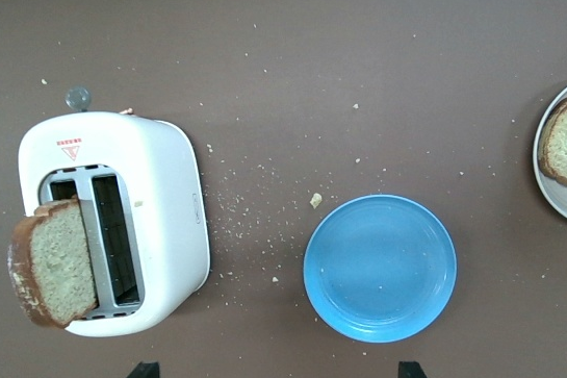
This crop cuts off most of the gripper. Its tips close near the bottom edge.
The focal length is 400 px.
<question>I need to know which of the toaster at (x=130, y=171) and the blue plate at (x=380, y=266) is closer to the gripper fingertips.</question>
<answer>The toaster.</answer>
